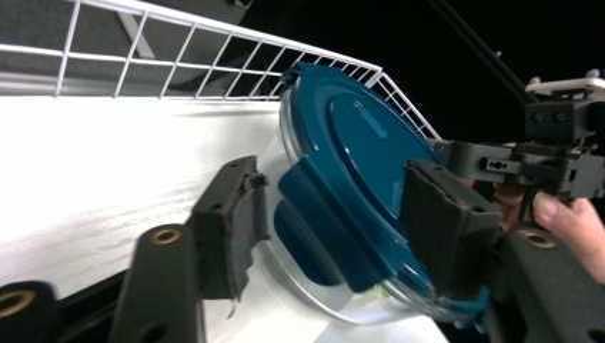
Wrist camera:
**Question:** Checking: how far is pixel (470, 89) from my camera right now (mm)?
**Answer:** 1037 mm.

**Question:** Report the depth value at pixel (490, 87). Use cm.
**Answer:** 100 cm.

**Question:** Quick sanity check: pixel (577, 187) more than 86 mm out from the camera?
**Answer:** Yes.

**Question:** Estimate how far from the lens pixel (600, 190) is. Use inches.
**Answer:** 9 in.

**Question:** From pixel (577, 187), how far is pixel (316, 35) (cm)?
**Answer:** 125 cm.

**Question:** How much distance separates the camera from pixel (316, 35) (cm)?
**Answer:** 130 cm.

